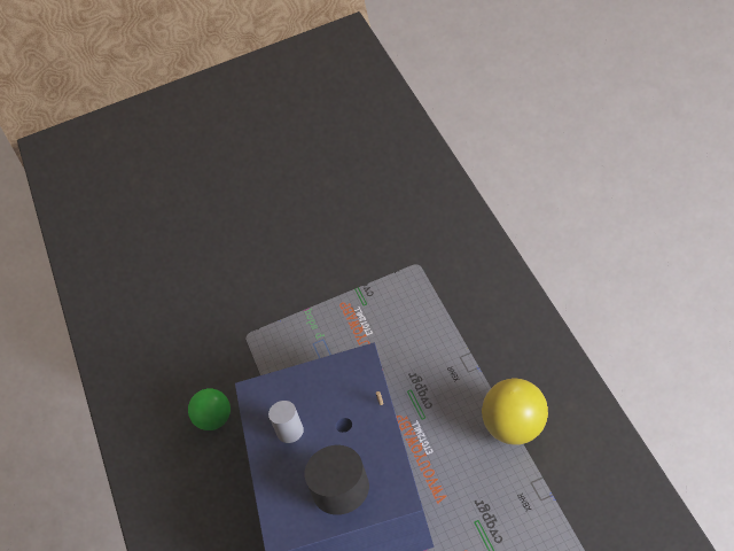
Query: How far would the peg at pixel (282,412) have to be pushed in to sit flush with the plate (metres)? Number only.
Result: 0.03
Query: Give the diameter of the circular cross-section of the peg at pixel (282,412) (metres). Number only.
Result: 0.03
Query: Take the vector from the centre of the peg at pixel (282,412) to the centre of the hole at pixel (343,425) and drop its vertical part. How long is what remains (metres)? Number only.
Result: 0.05
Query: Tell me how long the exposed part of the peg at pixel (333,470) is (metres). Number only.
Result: 0.03
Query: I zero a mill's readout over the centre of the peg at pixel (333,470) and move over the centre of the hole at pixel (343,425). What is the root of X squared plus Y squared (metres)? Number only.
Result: 0.07
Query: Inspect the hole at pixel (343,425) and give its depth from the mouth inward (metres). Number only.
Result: 0.02
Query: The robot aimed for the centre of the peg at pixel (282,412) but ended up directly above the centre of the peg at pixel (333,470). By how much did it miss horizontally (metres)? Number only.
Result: 0.09
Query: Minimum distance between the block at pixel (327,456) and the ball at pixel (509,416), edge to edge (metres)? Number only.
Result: 0.08
